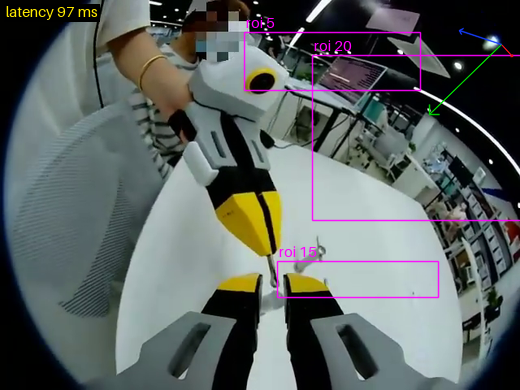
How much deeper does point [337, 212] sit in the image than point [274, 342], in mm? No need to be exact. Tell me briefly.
Point [337, 212] sits 215 millimetres further back.
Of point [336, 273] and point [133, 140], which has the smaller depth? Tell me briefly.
That would be point [133, 140].
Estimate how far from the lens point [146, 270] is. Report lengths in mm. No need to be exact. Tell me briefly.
I'd estimate 165 millimetres.
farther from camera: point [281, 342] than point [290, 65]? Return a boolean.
false
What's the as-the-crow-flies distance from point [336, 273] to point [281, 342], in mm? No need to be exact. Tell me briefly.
Approximately 152 millimetres.
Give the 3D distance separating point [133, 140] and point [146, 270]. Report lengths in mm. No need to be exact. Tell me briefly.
Just about 188 millimetres.
